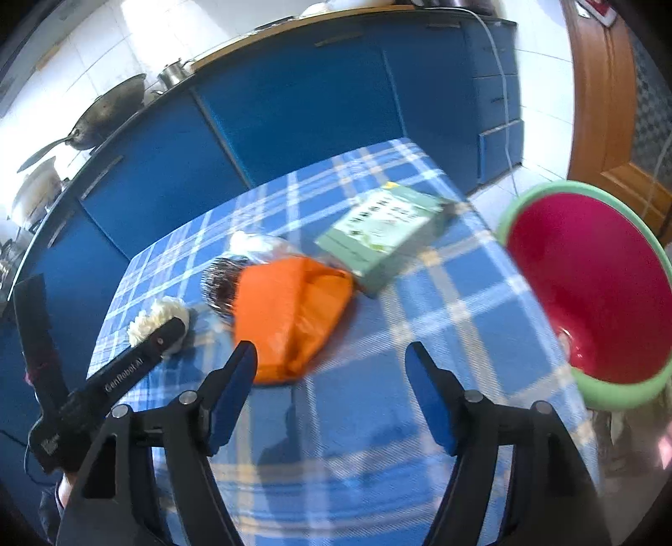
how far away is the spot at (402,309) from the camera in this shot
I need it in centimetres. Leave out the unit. 15.9
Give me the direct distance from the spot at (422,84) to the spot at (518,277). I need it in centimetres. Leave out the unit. 72.4
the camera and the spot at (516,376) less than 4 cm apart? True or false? false
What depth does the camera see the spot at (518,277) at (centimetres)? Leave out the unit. 13.8
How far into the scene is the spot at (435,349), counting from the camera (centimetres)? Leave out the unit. 13.5
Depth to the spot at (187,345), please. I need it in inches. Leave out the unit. 8.2
